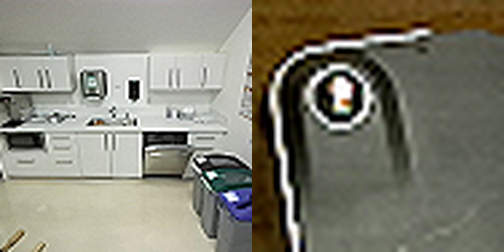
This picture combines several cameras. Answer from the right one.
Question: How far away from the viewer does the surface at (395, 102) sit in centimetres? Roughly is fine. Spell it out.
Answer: Forty-nine centimetres.

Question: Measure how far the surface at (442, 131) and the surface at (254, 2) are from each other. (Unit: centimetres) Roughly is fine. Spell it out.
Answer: Forty-five centimetres.

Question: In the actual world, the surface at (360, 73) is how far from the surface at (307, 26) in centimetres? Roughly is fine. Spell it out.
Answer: Thirty-seven centimetres.

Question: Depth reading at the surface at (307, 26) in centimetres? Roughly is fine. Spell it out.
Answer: Eighty-three centimetres.

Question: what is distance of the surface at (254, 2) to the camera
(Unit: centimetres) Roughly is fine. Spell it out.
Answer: Eighty-three centimetres.

